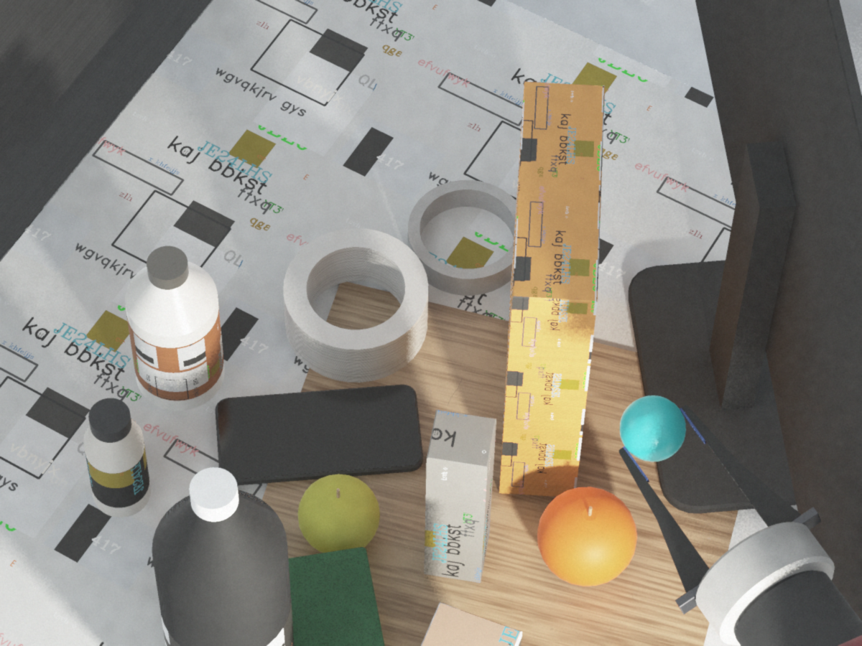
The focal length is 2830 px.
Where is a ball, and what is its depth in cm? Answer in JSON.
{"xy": [652, 428], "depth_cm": 181.0}
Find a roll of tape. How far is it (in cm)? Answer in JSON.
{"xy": [356, 265], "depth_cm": 221.2}
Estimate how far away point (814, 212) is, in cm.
188.0
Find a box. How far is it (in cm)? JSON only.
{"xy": [552, 287], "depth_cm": 190.5}
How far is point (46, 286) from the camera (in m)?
2.228
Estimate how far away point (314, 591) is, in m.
2.039
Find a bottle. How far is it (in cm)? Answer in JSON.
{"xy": [174, 331], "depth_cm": 207.7}
